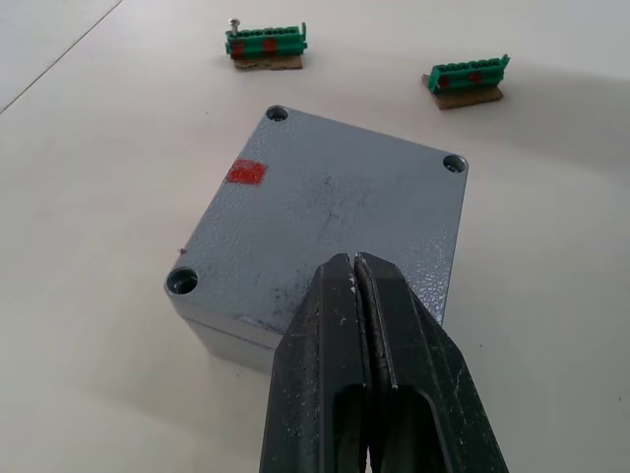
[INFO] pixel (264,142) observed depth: 12.5 cm
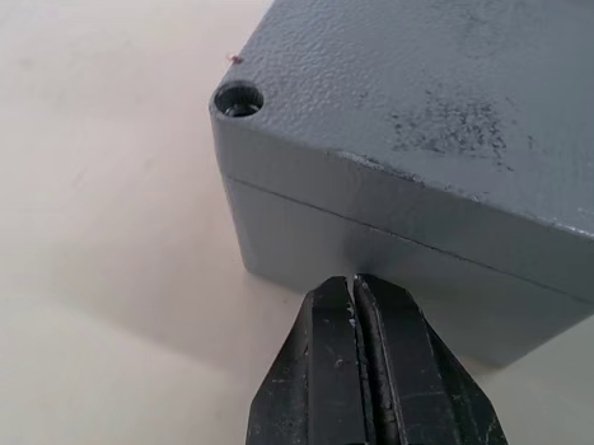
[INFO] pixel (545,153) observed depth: 7.2 cm
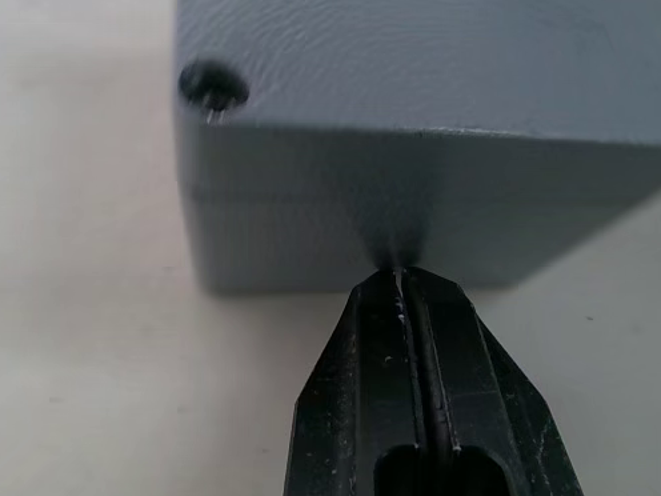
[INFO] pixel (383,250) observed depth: 9.4 cm
